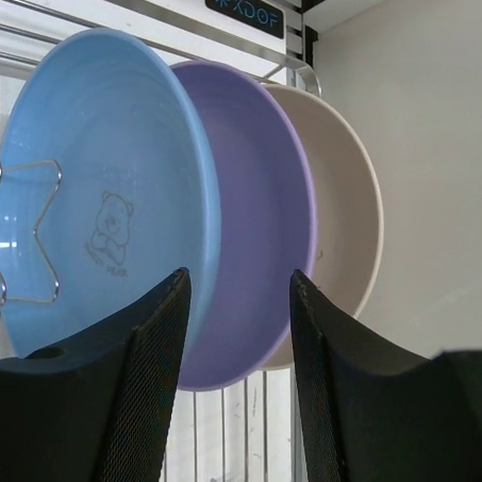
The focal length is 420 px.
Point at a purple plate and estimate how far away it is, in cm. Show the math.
Location: (269, 231)
Opposite edges: (243, 73), (249, 372)
Size in pixels = sqrt((249 - 243)^2 + (372 - 73)^2) = 299 px
Actual size ≈ 15.9 cm
Distance from the camera = focal length * actual size / size in pixels = 420 * 15.9 / 299 = 22.3 cm
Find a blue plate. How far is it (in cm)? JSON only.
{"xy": [101, 109], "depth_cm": 22.3}
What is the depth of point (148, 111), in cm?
19.9
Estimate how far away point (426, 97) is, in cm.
45.7
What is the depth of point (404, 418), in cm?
4.3
